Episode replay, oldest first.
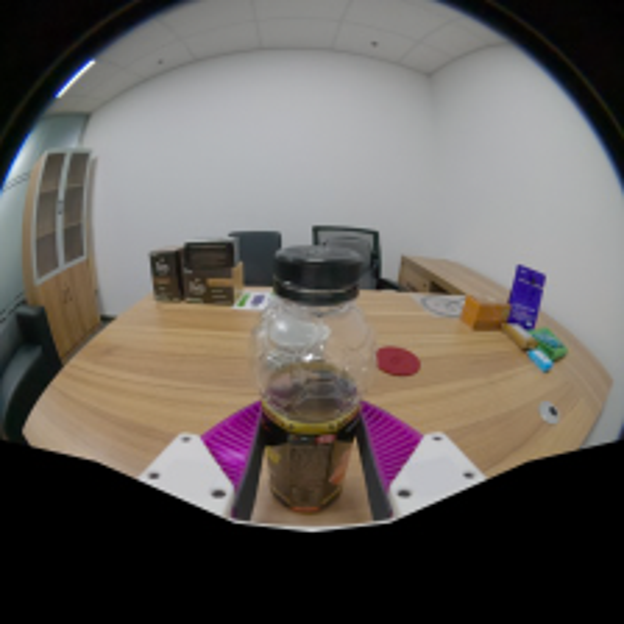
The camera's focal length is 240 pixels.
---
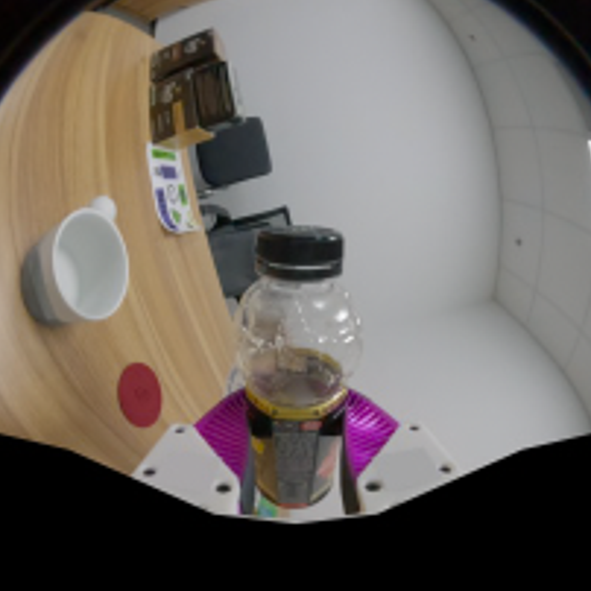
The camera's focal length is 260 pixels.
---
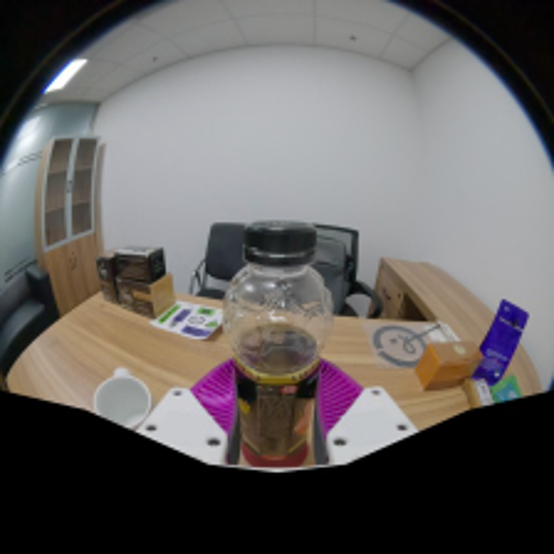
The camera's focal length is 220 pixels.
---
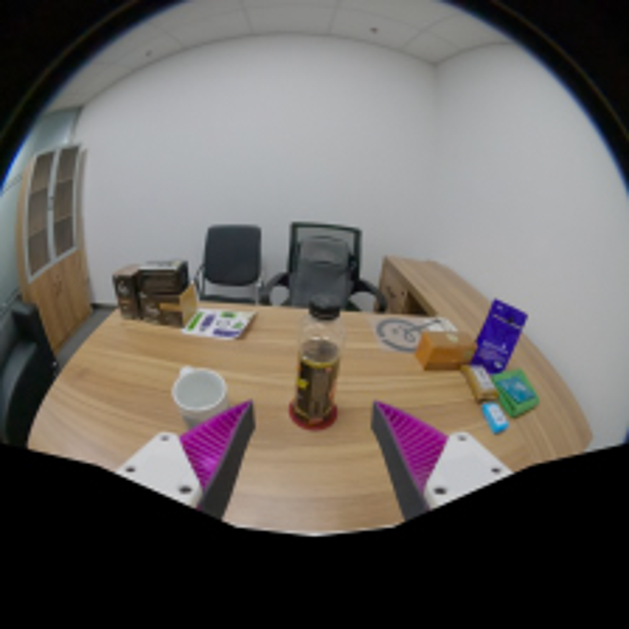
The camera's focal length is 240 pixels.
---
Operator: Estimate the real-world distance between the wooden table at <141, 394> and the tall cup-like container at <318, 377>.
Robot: approx 37.1 cm
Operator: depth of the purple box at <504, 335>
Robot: Close to 51.9 cm.
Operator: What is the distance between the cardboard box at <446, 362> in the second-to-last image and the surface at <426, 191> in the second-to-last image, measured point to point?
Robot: Somewhere around 155.4 cm.
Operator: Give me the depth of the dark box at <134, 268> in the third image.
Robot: About 44.6 cm from the camera.
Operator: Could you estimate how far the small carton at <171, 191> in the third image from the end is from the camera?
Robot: I'd say 43.1 cm.
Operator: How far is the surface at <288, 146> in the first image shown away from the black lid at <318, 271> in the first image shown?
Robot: About 180.2 cm.
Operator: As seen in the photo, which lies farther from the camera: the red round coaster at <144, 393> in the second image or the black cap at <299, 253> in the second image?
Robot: Looks like the red round coaster.
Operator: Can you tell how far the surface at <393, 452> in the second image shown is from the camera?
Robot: Looks like 7.6 cm.
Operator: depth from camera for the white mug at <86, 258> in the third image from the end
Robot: 18.2 cm, roughly.
